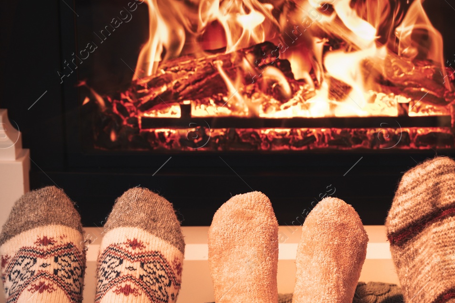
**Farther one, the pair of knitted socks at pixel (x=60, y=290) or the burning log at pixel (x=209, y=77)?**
The burning log

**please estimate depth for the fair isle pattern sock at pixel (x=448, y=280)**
66.1 centimetres

